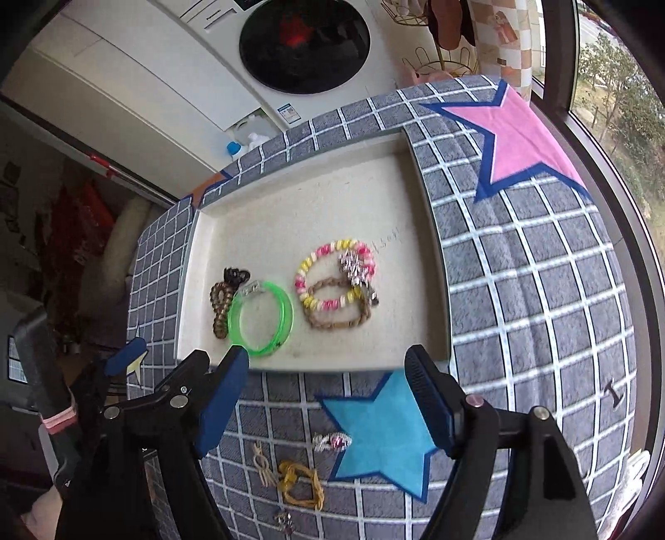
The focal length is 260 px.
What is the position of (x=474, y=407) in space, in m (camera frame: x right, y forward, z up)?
(0.048, 0.066, -0.040)

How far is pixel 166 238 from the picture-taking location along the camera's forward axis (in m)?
0.42

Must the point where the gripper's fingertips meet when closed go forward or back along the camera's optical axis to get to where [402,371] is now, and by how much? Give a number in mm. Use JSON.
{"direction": "forward", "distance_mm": 52}

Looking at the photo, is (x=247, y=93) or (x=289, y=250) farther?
(x=247, y=93)

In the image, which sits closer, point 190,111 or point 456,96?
point 456,96

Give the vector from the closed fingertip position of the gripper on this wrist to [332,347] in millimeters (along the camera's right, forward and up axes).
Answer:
(4, 80, -17)

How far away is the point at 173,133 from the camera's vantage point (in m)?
0.71

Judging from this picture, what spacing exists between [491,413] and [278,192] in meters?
0.30

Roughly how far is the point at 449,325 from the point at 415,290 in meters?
0.05

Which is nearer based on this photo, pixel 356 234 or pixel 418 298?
pixel 418 298

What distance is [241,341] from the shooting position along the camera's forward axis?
249mm

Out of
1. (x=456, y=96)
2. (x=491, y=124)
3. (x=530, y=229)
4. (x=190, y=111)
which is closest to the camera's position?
(x=530, y=229)

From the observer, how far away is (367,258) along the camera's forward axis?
20.5 centimetres

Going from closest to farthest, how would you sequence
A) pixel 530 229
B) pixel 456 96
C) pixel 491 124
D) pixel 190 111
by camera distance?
pixel 530 229, pixel 491 124, pixel 456 96, pixel 190 111

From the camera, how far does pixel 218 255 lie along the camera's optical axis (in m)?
0.32

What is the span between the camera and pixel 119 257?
81.2 centimetres

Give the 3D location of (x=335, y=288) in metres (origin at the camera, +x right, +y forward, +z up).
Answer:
(0.008, 0.221, -0.004)

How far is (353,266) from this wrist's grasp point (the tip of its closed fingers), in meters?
0.09

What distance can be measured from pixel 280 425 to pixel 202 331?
0.16 metres

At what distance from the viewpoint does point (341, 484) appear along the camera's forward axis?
0.17 meters

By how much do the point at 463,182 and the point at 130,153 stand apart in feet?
3.53

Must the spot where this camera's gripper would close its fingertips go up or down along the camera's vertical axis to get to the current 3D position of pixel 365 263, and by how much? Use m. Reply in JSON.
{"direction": "up", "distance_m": 0.053}

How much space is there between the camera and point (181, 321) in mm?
275

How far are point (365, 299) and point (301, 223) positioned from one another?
0.11 meters

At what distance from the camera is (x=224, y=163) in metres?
0.98

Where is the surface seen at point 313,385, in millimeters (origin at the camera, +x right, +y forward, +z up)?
(-11, 211, -89)

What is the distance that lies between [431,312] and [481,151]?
0.17 m
